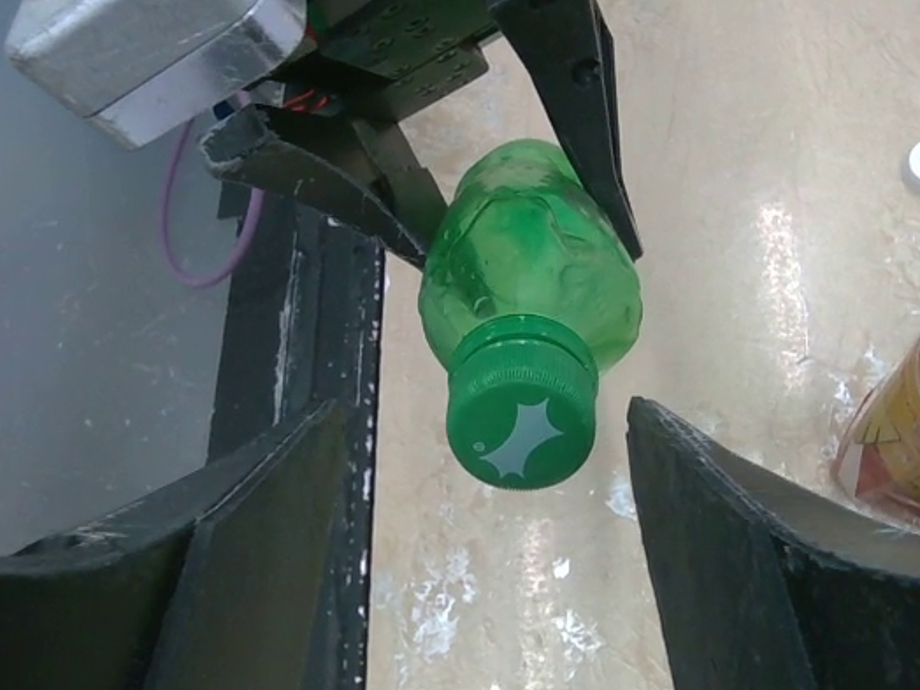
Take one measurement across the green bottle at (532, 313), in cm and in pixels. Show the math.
Actual span ≈ 5.7 cm
Edges: (427, 337), (640, 290)
Span in the image = sqrt((640 - 427)^2 + (337 - 290)^2) = 218 px
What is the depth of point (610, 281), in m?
0.174
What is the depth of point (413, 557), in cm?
37.6
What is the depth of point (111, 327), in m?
0.484
